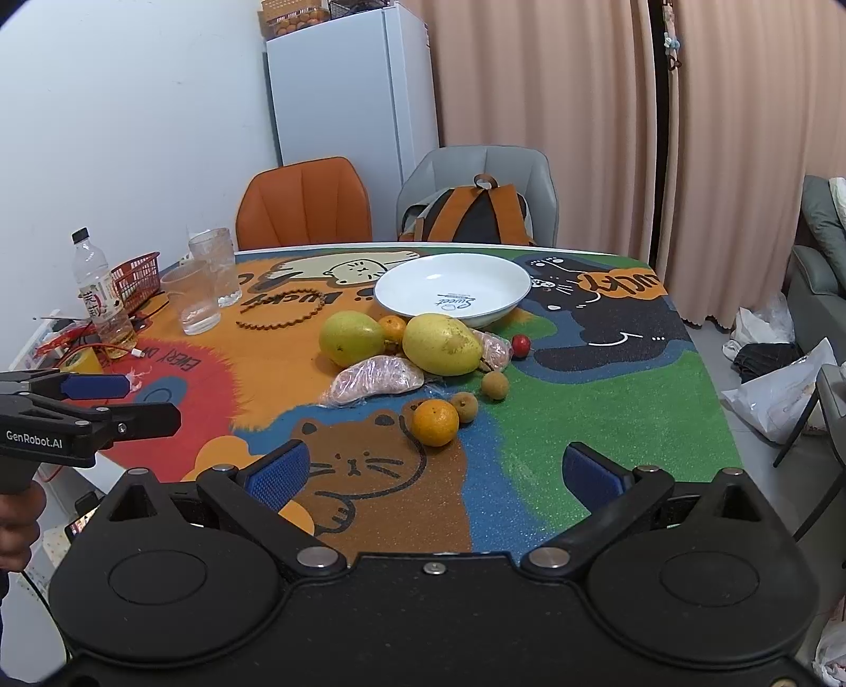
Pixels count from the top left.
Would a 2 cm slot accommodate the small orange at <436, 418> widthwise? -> No.
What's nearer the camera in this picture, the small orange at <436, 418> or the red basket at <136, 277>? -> small orange
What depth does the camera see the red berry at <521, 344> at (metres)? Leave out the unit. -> 0.419
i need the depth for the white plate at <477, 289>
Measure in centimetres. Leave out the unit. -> 56.0
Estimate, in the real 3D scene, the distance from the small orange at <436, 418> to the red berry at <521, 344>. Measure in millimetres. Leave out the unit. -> 150
